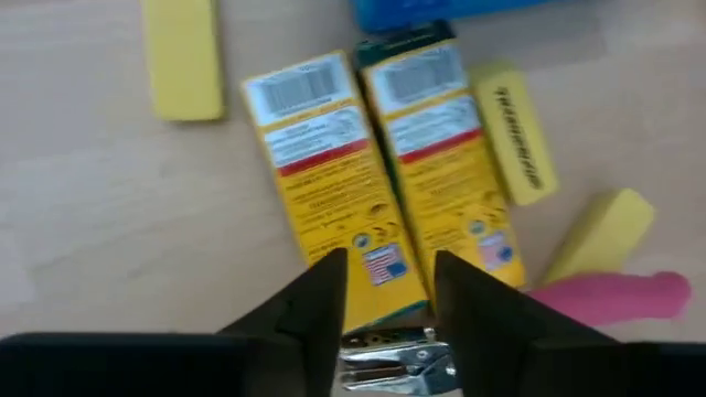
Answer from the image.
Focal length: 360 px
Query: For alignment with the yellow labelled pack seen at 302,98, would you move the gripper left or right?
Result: left
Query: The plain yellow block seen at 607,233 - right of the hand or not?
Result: yes
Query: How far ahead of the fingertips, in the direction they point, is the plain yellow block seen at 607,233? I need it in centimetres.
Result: 4 cm
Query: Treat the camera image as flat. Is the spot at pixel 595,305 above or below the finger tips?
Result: below
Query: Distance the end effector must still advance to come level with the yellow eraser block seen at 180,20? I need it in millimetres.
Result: 34 mm
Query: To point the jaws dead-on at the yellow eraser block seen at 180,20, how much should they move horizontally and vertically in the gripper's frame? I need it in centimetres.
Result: 7 cm left, 7 cm up
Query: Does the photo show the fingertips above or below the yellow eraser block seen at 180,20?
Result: below
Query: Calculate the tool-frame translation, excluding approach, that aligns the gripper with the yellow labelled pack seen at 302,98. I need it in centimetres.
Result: 3 cm left, 5 cm up
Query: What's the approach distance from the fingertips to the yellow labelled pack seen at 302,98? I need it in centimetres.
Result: 3 cm
